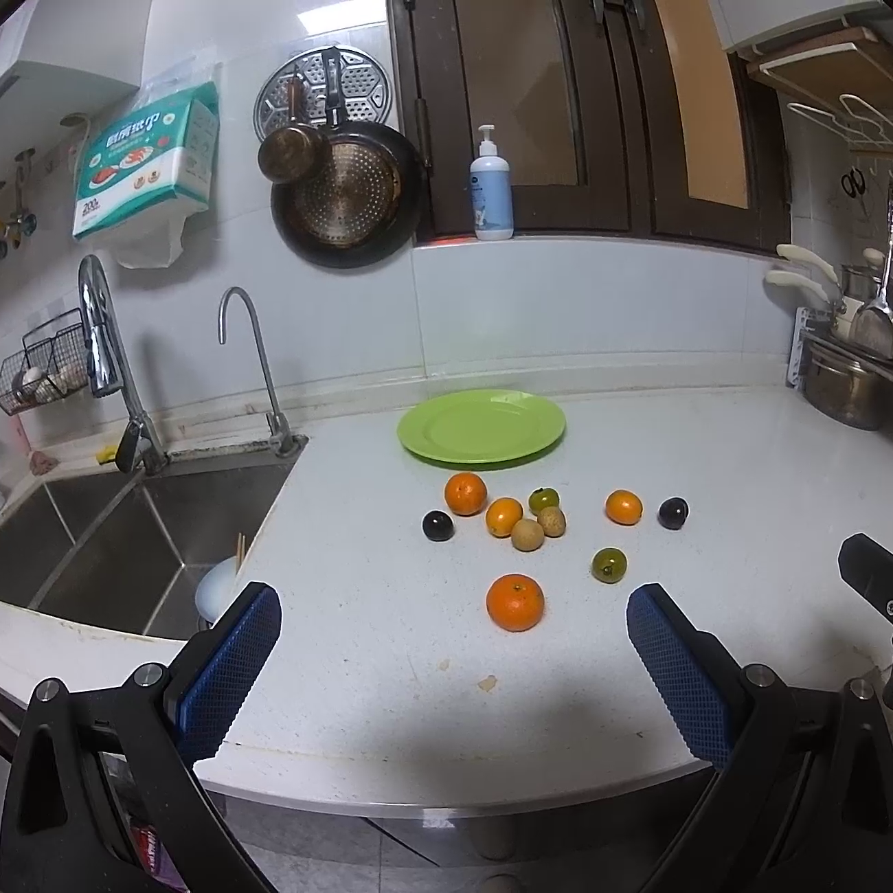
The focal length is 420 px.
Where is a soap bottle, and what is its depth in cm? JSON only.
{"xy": [491, 184], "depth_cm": 51.2}
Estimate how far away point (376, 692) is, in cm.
24.8
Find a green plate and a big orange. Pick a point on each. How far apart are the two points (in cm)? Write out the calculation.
Green plate: at (468, 426), depth: about 57.7 cm
Big orange: at (514, 600), depth: about 27.5 cm
Gap across the image: about 14.8 cm
Depth gap = 57.7 - 27.5 = 30.2 cm
Straight-line distance = sqrt(gap across the image^2 + depth gap^2) = sqrt(14.8^2 + 30.2^2) = 33.6 cm
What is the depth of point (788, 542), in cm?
31.2
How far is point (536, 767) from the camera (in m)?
0.194
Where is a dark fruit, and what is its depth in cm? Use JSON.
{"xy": [437, 525], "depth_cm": 37.3}
